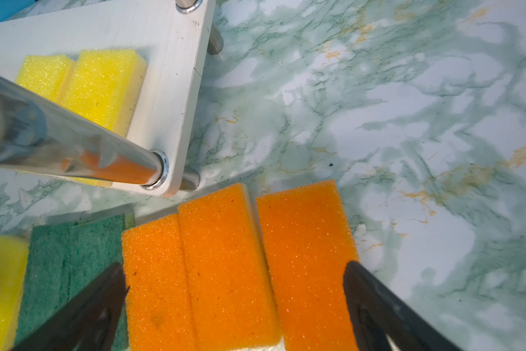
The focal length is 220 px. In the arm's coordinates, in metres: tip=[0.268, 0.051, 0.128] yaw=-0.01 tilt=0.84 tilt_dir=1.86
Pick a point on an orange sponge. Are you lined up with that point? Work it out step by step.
Orange sponge: at (232, 298)
Where the gripper would land if lowered straight down: (268, 249)
Offset right in the image ≈ -0.031 m
Offset up in the image ≈ -0.034 m
Image right, in the arm's axes = (cos(yaw), sin(yaw)) = (cos(-0.01), sin(-0.01)) = (1.000, -0.010)
Image up, in the arm's axes = (-sin(yaw), cos(yaw)) = (0.010, 1.000)
Move = offset right · image right + offset up · image up = -0.031 · (1.000, -0.010) + (-0.034) · (0.010, 1.000) = (-0.031, -0.034) m
Target = tip + move = (0.268, 0.051) + (-0.031, -0.034) = (0.237, 0.017) m
Distance to move = √((-0.031)² + (-0.034)²) = 0.046 m
Lined up (within 0.02 m)? 0.046 ≥ 0.02, so no
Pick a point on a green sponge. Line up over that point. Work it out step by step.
Green sponge: at (73, 249)
Where the gripper would land if lowered straight down: (268, 249)
Offset right in the image ≈ -0.216 m
Offset up in the image ≈ -0.005 m
Image right, in the arm's axes = (cos(yaw), sin(yaw)) = (cos(-0.01), sin(-0.01)) = (1.000, -0.010)
Image up, in the arm's axes = (-sin(yaw), cos(yaw)) = (0.010, 1.000)
Move = offset right · image right + offset up · image up = -0.216 · (1.000, -0.010) + (-0.005) · (0.010, 1.000) = (-0.216, -0.003) m
Target = tip + move = (0.268, 0.051) + (-0.216, -0.003) = (0.052, 0.048) m
Distance to move = √((-0.216)² + (-0.003)²) = 0.216 m
Already lined up (within 0.02 m)? 0.216 ≥ 0.02, so no
